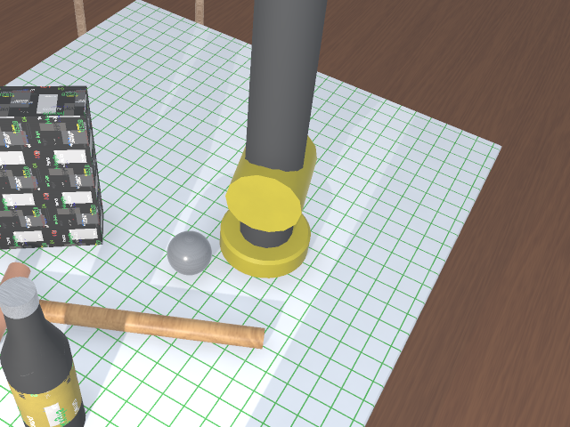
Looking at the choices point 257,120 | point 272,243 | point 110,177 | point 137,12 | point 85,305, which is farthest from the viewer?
point 137,12

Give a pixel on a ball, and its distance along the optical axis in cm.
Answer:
[189, 253], 81.7 cm

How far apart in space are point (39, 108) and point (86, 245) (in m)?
0.217

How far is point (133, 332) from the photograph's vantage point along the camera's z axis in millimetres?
778

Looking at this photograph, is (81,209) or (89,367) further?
(81,209)

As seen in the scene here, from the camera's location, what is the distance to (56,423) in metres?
0.652

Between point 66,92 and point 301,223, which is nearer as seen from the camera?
point 66,92

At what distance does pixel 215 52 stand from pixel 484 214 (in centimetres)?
100.0

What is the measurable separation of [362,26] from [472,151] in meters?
1.518

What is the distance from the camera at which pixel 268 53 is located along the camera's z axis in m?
0.650

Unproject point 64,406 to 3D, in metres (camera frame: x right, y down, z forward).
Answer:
(-0.212, 0.186, 0.640)

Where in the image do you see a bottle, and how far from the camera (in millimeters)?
(37, 361), 579 millimeters

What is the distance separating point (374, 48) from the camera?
2390 millimetres

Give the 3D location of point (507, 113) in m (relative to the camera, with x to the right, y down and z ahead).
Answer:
(0.738, -0.333, 2.208)

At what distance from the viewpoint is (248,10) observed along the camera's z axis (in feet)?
8.119

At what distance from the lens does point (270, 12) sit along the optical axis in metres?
0.619

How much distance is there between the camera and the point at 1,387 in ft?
2.379

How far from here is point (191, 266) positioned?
82.2 cm

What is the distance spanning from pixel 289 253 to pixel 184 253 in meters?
0.134
